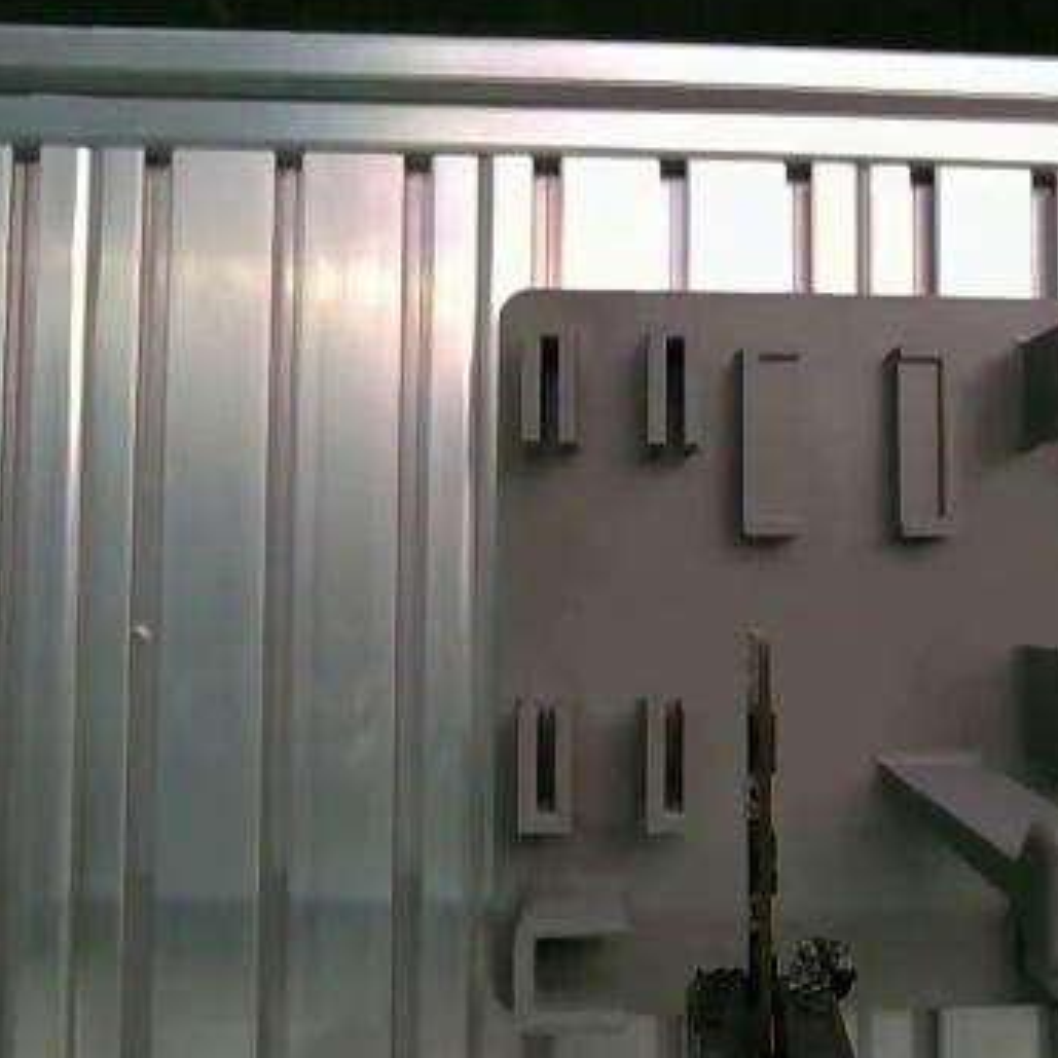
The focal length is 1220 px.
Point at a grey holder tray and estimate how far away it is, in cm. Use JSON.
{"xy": [914, 488], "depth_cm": 36.6}
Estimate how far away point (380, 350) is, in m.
0.372
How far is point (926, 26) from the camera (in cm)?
120.5
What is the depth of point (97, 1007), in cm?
35.8
